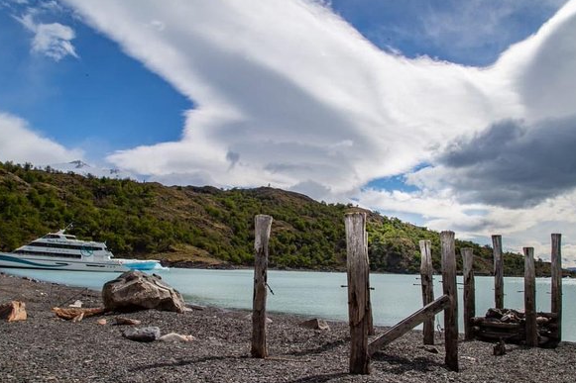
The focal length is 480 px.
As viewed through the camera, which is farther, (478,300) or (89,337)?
(478,300)

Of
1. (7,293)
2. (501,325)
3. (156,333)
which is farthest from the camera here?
(7,293)

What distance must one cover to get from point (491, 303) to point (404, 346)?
47.6 m

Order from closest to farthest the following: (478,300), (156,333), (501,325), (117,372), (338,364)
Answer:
(117,372), (338,364), (156,333), (501,325), (478,300)

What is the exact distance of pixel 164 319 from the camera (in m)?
20.4

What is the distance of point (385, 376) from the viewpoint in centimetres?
1131

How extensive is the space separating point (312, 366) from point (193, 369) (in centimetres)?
320

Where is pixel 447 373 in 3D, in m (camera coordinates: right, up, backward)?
(4.20, -4.80, -12.57)

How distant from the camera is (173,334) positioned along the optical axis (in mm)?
15688

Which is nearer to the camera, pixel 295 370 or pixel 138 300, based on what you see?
pixel 295 370

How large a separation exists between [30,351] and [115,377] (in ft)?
11.3

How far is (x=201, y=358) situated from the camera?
41.3 ft

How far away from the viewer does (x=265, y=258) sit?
14164mm

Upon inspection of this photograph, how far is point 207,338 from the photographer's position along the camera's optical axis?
1690 centimetres

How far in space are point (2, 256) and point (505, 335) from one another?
80.7 m

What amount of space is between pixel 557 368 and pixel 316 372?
29.8 feet

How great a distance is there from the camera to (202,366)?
37.3 ft

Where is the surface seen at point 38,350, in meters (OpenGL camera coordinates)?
(-6.13, -3.92, -11.72)

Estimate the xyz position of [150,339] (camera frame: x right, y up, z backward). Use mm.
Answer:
(-4294, -4640, -14883)

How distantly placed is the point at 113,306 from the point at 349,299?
13.9 m

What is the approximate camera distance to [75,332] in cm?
1563

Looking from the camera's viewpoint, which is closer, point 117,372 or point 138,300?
point 117,372

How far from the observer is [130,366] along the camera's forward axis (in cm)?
1065
